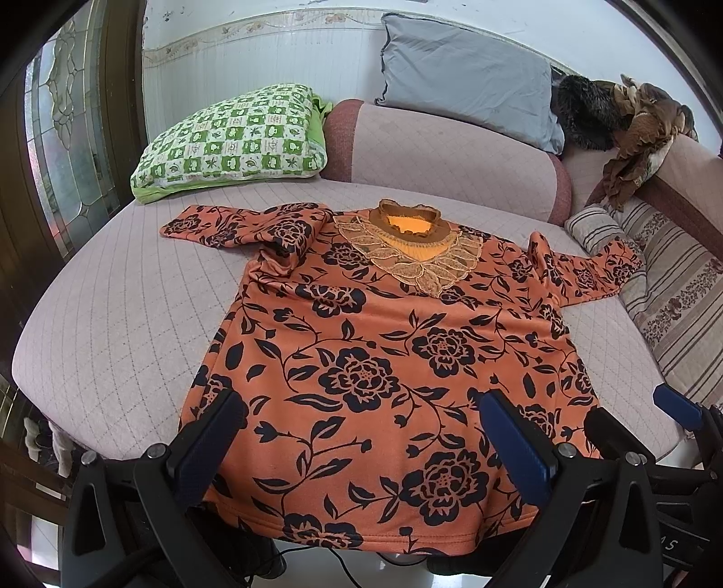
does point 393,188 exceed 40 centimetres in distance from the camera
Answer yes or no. yes
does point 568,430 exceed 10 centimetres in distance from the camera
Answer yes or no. yes
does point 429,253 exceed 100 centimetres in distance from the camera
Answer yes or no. no
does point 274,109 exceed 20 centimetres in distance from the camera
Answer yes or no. yes
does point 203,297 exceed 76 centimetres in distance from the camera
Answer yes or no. no
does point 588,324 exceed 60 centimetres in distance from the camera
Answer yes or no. no
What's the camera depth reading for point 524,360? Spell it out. thirty centimetres
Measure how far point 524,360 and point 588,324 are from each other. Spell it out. twenty-one centimetres
